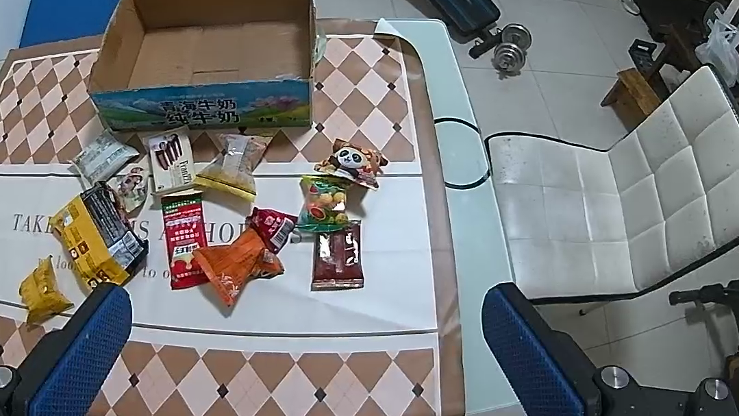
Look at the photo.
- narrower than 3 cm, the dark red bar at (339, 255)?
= no
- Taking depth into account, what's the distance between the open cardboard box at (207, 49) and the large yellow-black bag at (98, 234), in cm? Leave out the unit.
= 37.9
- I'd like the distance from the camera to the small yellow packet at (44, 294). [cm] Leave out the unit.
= 48.2
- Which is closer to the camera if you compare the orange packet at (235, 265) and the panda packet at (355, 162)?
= orange packet
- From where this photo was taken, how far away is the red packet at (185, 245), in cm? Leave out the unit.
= 55.5
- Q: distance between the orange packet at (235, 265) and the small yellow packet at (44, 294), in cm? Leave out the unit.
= 27.9
